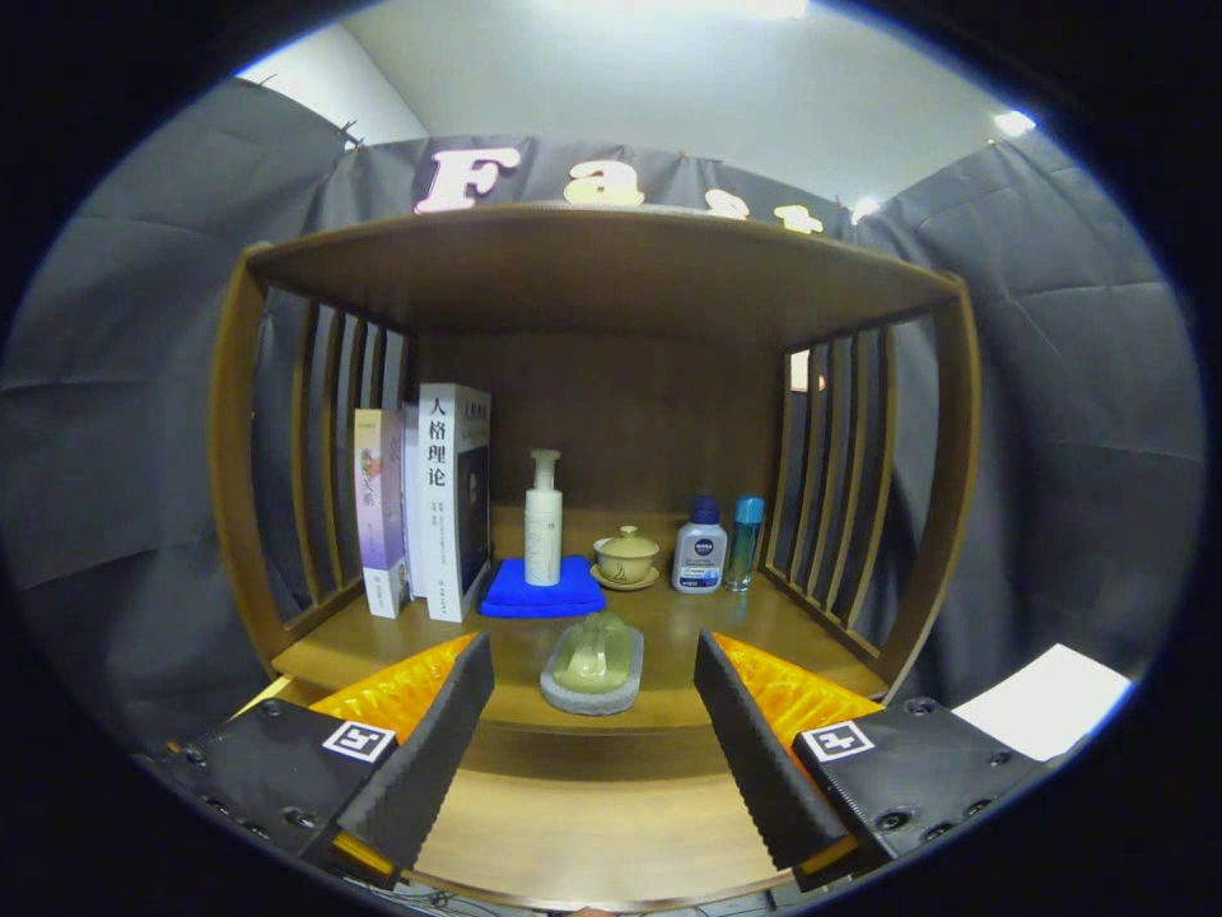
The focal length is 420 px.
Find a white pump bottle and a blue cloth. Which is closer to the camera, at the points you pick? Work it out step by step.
White pump bottle: at (545, 501), depth ≈ 46.1 cm
Blue cloth: at (517, 600), depth ≈ 41.2 cm
Depths: 41.2 < 46.1
Closer to the camera: blue cloth
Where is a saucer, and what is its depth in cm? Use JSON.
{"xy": [624, 587], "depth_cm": 48.5}
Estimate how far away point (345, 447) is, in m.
0.380
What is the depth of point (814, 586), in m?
0.426
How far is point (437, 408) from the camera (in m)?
0.350
